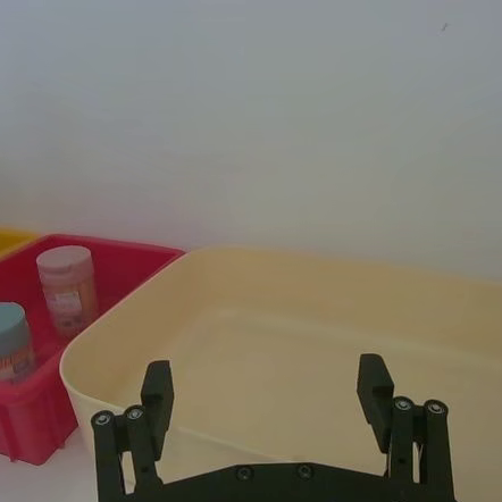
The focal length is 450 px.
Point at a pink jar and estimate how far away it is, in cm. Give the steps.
Location: (65, 266)
Opposite edges: (45, 295), (93, 286)
Size in pixels = √((93 − 45)² + (295 − 286)²) = 49 px
Actual size ≈ 4.3 cm
Distance = focal length × actual size ÷ size in pixels = 450 × 4.3 ÷ 49 = 39.5 cm
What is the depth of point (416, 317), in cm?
42.8
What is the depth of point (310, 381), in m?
0.381
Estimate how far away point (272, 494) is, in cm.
10.4
